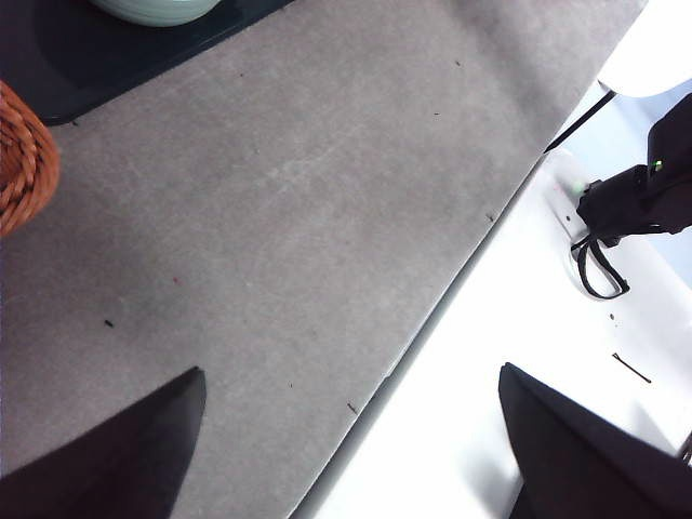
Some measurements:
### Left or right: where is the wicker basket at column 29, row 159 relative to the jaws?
Left

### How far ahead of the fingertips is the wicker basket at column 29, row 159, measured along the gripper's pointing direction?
11.7 centimeters

